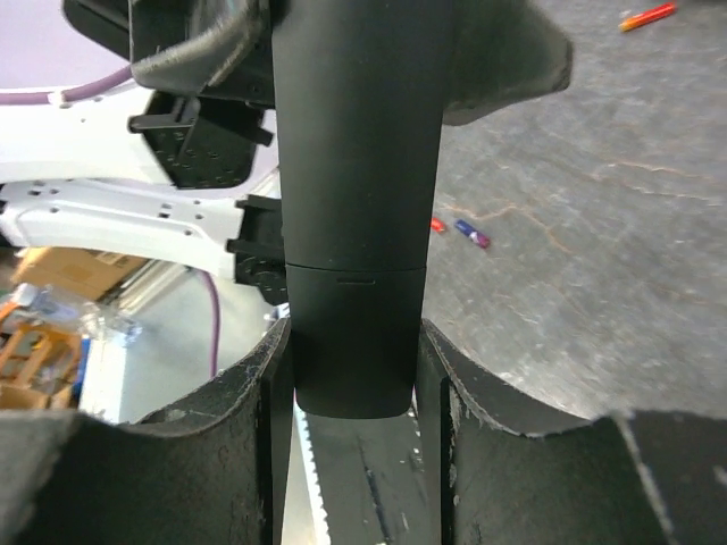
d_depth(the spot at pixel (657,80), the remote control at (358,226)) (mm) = 291
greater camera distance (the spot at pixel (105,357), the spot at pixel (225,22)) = spot at pixel (105,357)
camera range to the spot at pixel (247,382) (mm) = 92
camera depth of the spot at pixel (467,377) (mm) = 94
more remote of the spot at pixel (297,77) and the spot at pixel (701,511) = spot at pixel (297,77)
